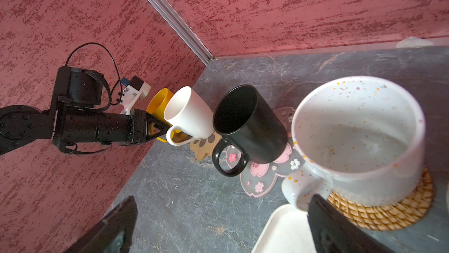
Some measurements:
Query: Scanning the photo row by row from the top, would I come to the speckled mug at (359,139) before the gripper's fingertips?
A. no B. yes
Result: B
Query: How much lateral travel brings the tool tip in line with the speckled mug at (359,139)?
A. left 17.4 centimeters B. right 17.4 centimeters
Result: B
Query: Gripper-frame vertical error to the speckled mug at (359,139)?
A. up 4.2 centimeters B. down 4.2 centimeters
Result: B
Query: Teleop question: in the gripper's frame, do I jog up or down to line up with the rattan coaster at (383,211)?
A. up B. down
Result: B
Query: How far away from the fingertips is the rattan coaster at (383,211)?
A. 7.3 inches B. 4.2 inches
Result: A
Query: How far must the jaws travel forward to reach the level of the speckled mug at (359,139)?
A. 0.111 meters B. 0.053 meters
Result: A
